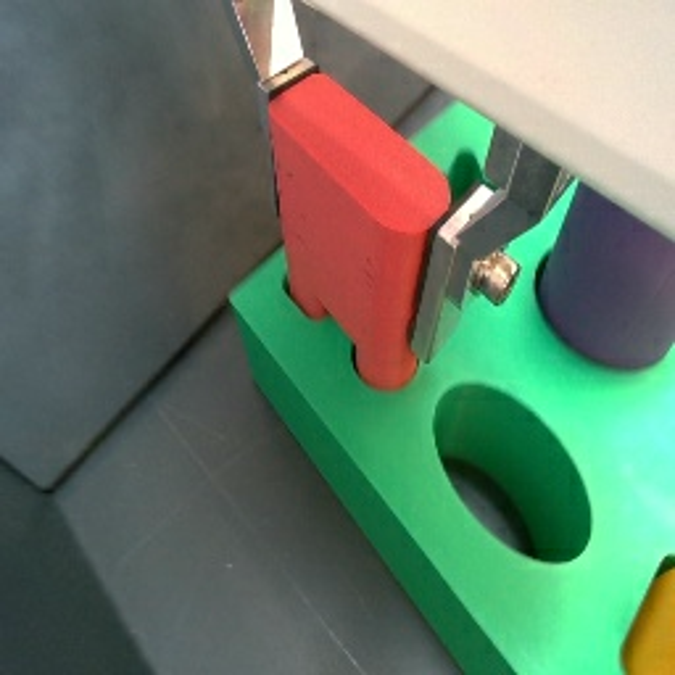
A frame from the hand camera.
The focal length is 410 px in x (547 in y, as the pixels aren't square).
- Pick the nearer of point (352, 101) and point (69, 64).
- Pretty sure it's point (352, 101).
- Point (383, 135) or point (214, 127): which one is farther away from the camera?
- Point (214, 127) is more distant.
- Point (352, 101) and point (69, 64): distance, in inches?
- Approximately 5.9 in.
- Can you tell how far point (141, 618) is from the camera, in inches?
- About 6.7 in.
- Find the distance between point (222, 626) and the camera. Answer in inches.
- About 6.6 in from the camera.
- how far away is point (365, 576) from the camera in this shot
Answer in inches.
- I'd estimate 6.8 in.
